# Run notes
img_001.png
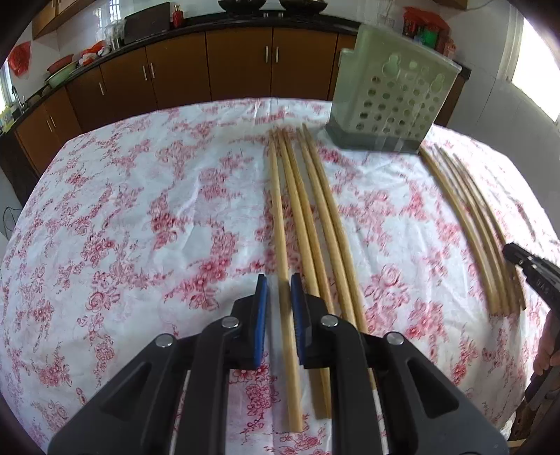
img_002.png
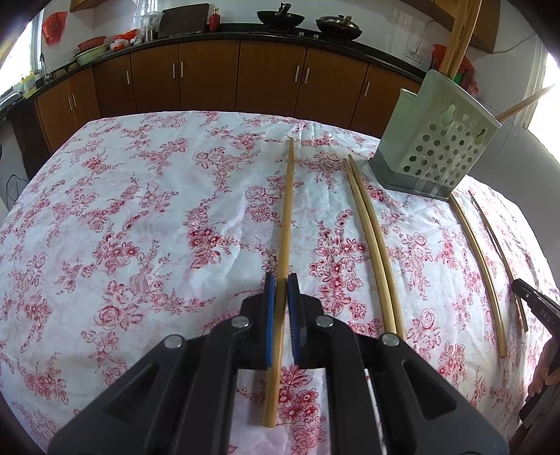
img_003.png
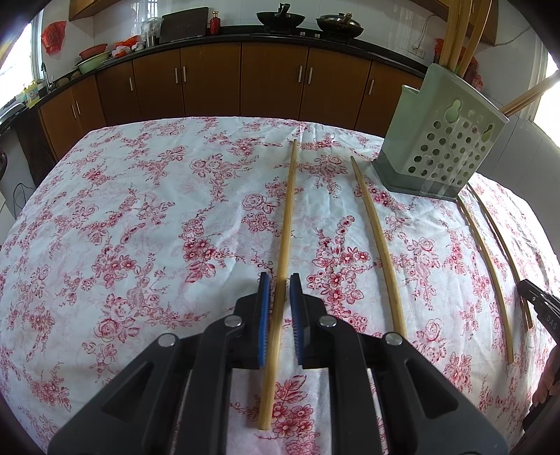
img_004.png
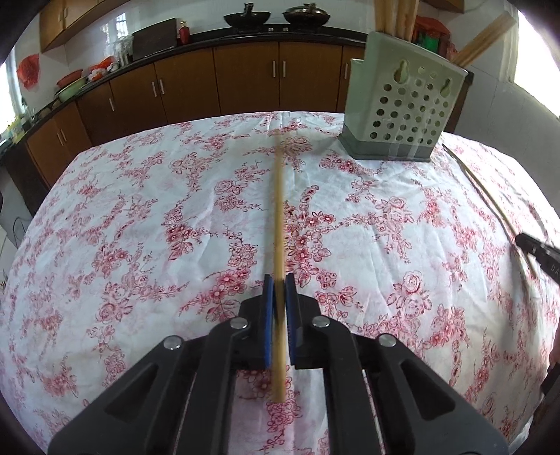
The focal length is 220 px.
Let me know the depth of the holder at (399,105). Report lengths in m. 0.170 meters.
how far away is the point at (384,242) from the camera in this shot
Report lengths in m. 0.152 meters.
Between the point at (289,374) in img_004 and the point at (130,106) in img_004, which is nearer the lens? The point at (289,374) in img_004.
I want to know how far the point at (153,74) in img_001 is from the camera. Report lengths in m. 0.907 meters.
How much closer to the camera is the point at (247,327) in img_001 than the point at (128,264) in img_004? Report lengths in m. 0.064 meters.
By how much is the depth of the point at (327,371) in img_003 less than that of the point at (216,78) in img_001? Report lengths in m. 0.945 meters.
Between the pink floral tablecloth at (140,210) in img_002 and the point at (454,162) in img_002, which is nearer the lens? The pink floral tablecloth at (140,210) in img_002.
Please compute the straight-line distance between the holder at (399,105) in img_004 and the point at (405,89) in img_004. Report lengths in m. 0.021 meters.
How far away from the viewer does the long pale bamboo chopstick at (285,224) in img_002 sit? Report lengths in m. 0.162 meters.
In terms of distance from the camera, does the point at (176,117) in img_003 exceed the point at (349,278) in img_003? Yep.
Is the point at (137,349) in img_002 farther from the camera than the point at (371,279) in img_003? Nope.
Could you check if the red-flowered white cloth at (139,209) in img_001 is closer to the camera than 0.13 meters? Nope.
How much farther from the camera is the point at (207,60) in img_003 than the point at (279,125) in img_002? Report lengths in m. 0.657 meters.
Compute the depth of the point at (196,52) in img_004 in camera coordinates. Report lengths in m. 0.867 meters.
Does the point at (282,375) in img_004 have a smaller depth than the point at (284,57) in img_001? Yep.
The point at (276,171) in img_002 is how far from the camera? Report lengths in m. 0.204 meters.
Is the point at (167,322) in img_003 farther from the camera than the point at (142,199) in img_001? Nope.
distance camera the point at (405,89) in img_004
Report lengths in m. 0.153 meters.
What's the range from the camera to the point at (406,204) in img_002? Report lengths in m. 0.210 meters.
